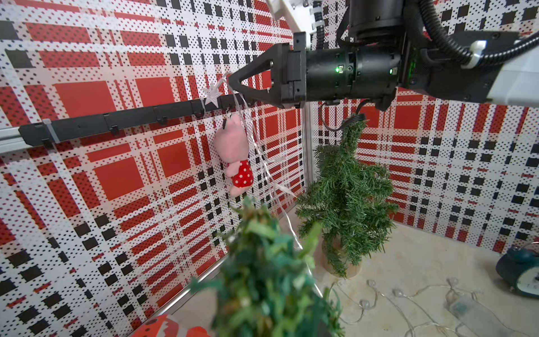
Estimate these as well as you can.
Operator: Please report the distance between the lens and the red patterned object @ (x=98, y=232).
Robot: about 38.9cm
